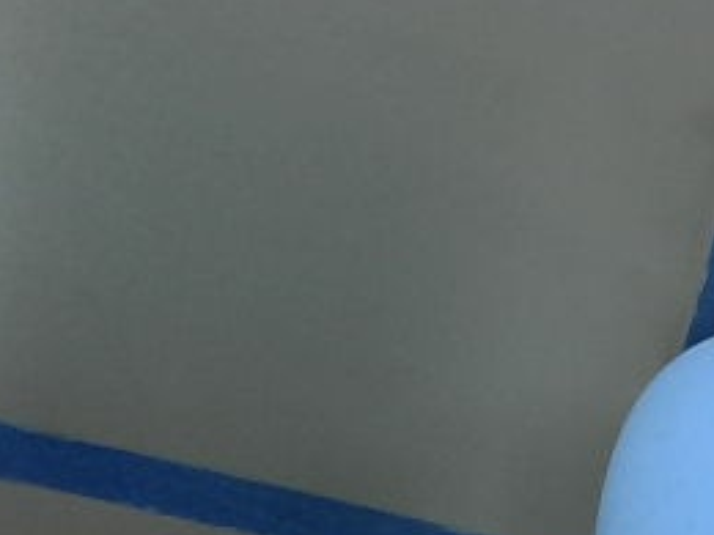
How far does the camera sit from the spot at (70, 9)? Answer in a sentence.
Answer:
The camera is separated from the spot at (70, 9) by 23.9 centimeters.
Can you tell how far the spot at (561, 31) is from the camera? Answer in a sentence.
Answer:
The z-distance from the camera to the spot at (561, 31) is 23.8 centimeters.
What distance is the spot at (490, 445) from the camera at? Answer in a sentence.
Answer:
The camera is separated from the spot at (490, 445) by 24.2 centimeters.
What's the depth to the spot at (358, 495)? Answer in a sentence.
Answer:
The image puts the spot at (358, 495) at a depth of 24.3 centimeters.
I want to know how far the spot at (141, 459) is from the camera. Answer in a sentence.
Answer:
The z-distance from the camera to the spot at (141, 459) is 24.2 centimeters.
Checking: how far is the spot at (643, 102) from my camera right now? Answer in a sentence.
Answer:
From the viewpoint of this photo, the spot at (643, 102) is 23.9 centimeters away.
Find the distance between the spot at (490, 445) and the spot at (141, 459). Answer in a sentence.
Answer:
As the crow flies, the spot at (490, 445) to the spot at (141, 459) is 6.5 centimeters.
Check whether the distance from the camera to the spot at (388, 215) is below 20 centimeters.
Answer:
No.
